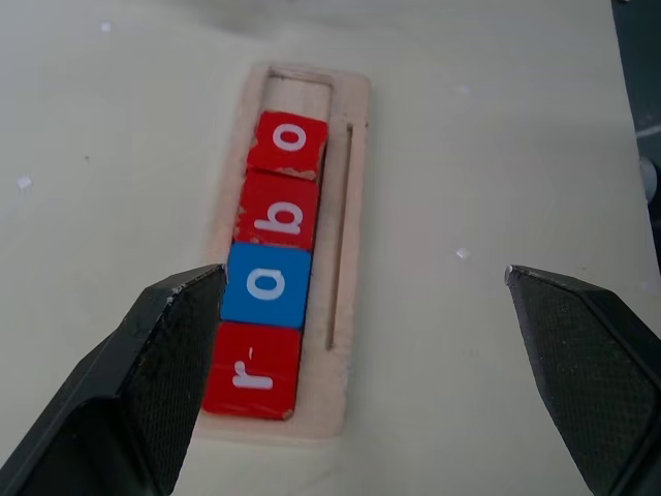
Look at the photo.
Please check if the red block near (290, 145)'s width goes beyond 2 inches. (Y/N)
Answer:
N
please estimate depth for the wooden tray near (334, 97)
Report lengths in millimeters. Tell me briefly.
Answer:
The wooden tray near (334, 97) sits 198 millimeters from the camera.
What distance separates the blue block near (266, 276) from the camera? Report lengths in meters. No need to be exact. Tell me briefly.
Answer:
Looking through the camera, the blue block near (266, 276) is about 0.16 meters away.
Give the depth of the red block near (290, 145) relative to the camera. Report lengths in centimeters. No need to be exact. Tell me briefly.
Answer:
The red block near (290, 145) sits 18 centimeters from the camera.
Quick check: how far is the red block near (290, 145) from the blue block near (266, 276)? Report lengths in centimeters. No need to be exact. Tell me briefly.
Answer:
From the red block near (290, 145) to the blue block near (266, 276) it is 6 centimeters.
